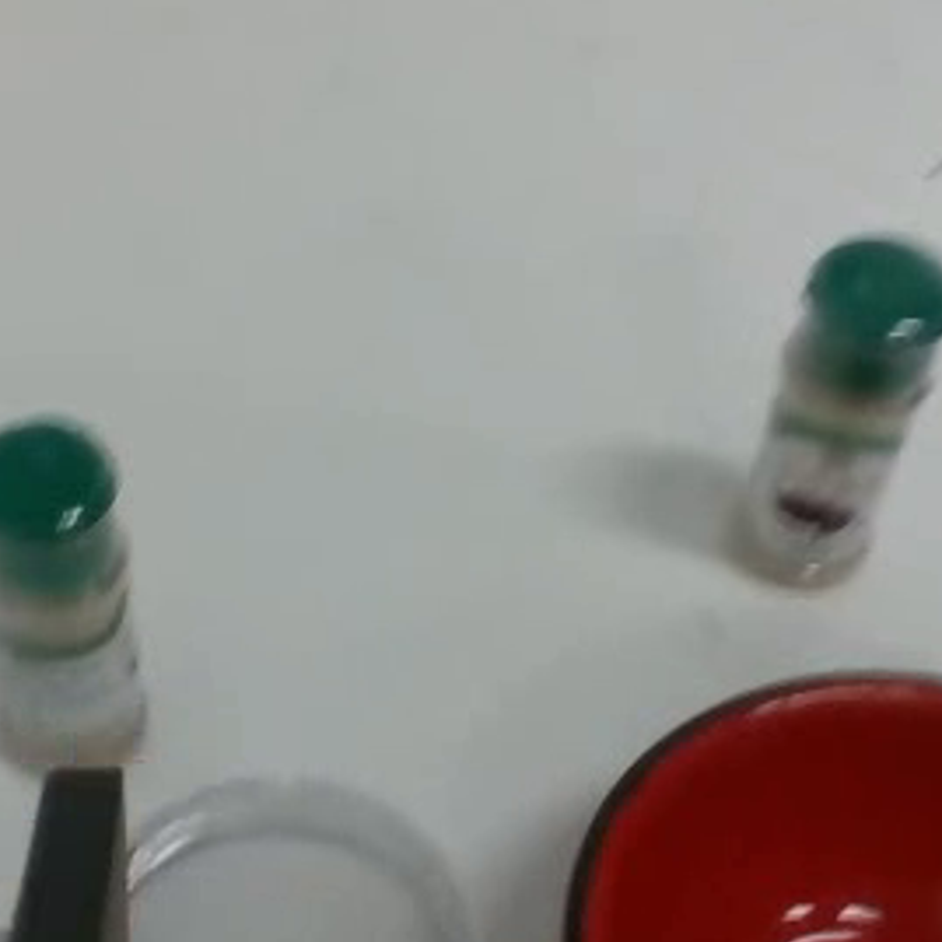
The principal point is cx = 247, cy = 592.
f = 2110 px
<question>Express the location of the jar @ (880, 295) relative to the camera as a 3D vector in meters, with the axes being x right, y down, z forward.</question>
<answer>0.151, -0.071, 0.509</answer>
